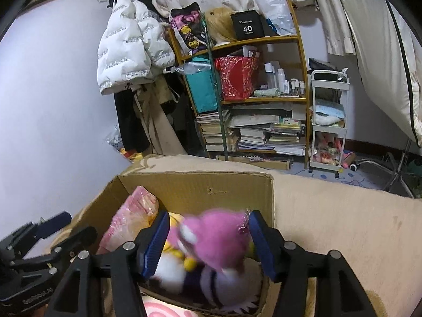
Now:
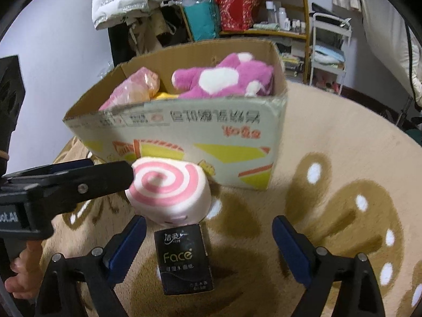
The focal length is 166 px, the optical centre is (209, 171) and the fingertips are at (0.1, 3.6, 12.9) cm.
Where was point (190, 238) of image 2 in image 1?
out of view
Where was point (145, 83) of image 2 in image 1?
[143, 207]
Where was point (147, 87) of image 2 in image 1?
[146, 212]
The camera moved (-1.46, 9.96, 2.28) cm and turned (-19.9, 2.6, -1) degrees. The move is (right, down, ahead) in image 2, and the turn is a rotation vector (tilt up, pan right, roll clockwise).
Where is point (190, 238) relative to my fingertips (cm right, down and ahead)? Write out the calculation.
Match in image 1: out of view, so can't triangulate
Depth by eye: about 13.8 cm
Right of the camera: about -1.7 cm
Down from the camera: about 5.9 cm
Offset = (right, down, depth) - fingertips = (-1.7, 5.9, 13.8) - (0.1, 3.6, 12.9) = (-1.8, 2.3, 0.9) cm
Between the fingers? no
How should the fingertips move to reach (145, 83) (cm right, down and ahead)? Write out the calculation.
Match in image 1: (143, 207)
Lens distortion: too large to triangulate
Depth by eye: about 20.1 cm
Right of the camera: about -9.2 cm
Down from the camera: about -12.5 cm
Offset = (right, down, depth) - fingertips = (-9.2, -12.5, 20.1) - (0.1, 3.6, 12.9) = (-9.3, -16.1, 7.2) cm
Between the fingers? no
